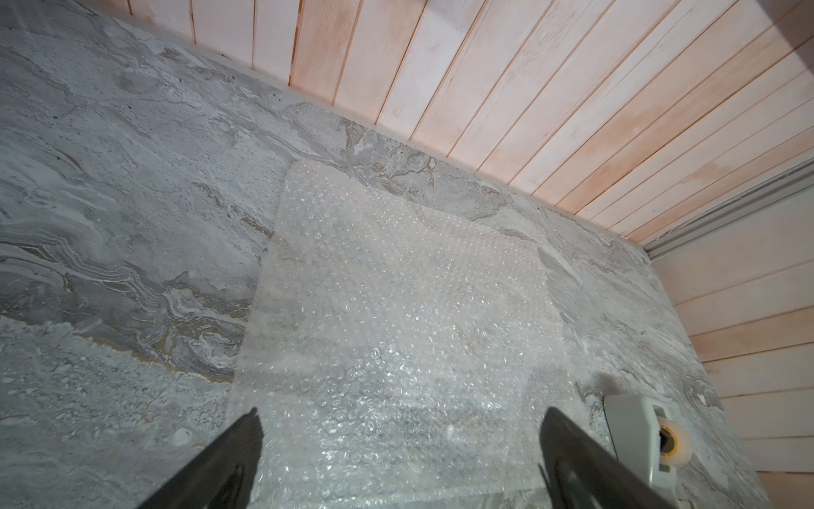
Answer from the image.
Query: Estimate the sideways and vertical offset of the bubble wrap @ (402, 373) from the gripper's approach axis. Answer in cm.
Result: Right 0.2 centimetres; down 12.5 centimetres.
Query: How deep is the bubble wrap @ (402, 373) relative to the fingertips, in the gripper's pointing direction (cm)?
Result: Approximately 13.4 centimetres.
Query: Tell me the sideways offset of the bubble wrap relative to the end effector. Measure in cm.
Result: Right 0.2 centimetres.
